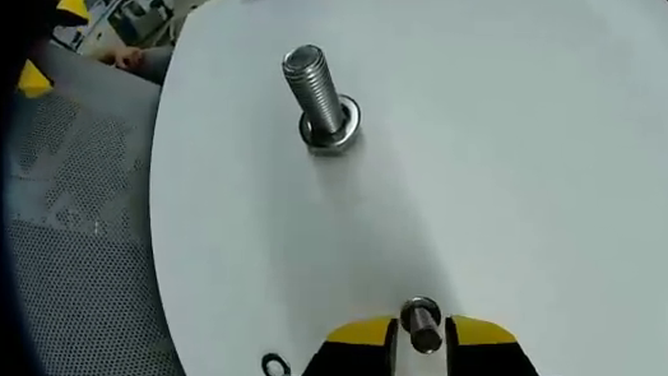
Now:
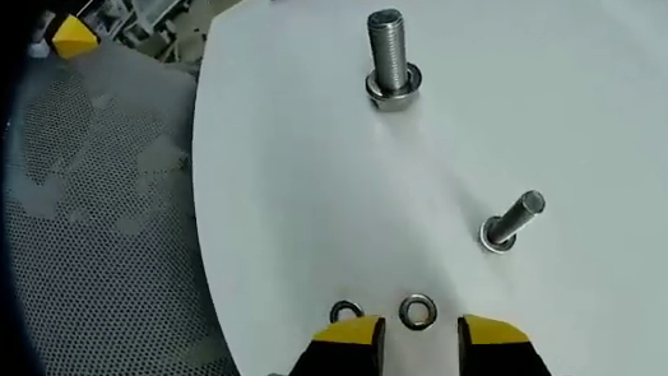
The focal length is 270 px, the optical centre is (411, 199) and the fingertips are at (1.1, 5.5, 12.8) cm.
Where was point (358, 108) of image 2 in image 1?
[299, 146]
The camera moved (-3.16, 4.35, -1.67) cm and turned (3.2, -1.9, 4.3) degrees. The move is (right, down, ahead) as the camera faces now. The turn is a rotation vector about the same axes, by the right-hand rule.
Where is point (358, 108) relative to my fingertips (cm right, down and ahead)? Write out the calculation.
In image 1: (299, 146)
Lens distortion: small
Corrected for the turn = (299, 146) rotated by (-3.2, 1.9, -4.3) degrees = (307, 170)
Shift in y = 170 - 108 = 62 px
Pixels from centre = 170 - 199 = -29 px
Depth = (focal length * move down - pixels from centre * move ahead) / shift = (270 * 4.35 - (-29) * (-1.67)) / 62 = (1174.5 - 48.43) / 62 = 1126.07 / 62 = 18.2 cm
Right of the camera ≈ -3.7 cm
Down from the camera ≈ -6.4 cm
From the fingertips = (right, down, depth) - fingertips = (-3.7, -6.4, 18.2) - (1.1, 5.5, 12.8) = (-4.8, -11.9, 5.4) cm
Is that point where the fingertips would close? no
